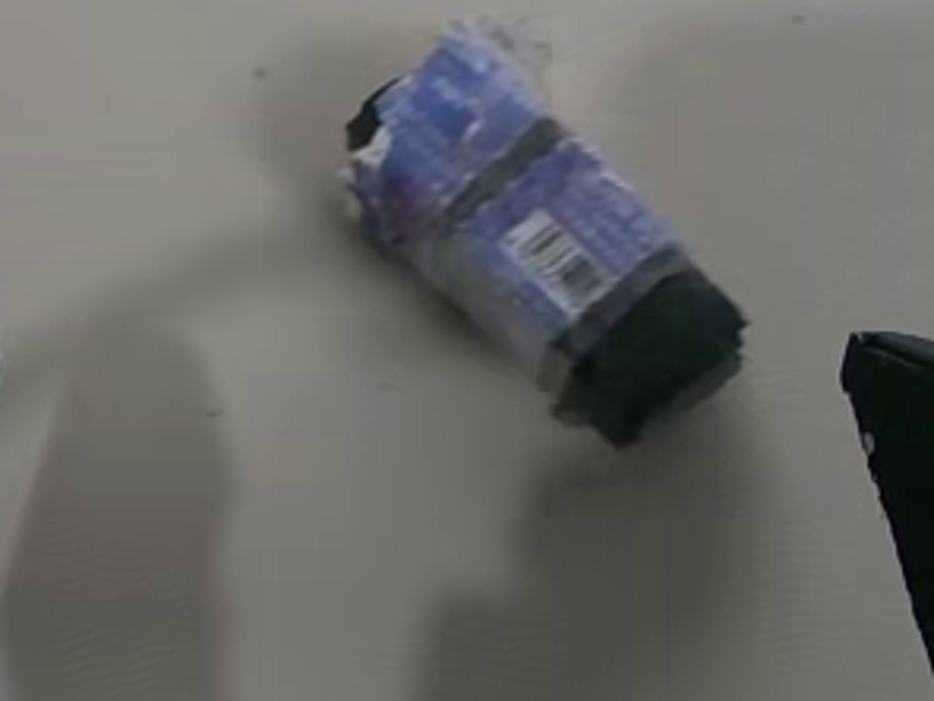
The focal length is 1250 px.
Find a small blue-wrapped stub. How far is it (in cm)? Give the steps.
Pixel: (471, 187)
Endpoints: (393, 86), (670, 406)
Size in pixels = √((670 − 393)² + (406 − 86)²) = 423 px
True size ≈ 3.6 cm
Depth = focal length × true size ÷ size in pixels = 1250 × 3.6 ÷ 423 = 10.6 cm
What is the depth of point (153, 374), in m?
0.119
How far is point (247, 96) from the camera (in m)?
0.127
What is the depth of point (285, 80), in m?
0.127
